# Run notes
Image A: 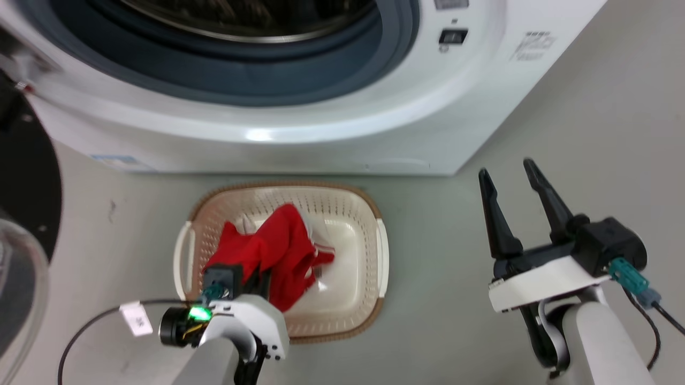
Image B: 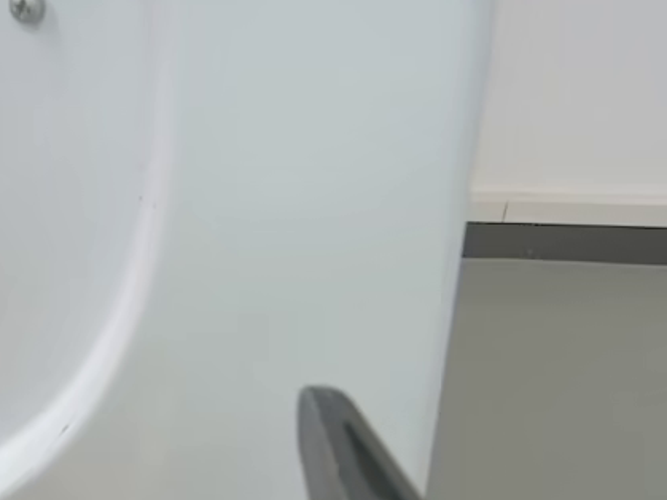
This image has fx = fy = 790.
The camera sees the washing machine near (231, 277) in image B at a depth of 20.0 centimeters.
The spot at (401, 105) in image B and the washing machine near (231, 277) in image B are 5.9 centimeters apart.
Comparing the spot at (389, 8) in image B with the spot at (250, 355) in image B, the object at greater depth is the spot at (250, 355) in image B.
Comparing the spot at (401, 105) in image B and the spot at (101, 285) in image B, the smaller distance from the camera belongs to the spot at (401, 105) in image B.
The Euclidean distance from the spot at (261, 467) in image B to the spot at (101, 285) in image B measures 7.6 centimeters.
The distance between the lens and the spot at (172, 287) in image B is 20.4 centimeters.
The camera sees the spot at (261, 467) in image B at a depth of 24.1 centimeters.
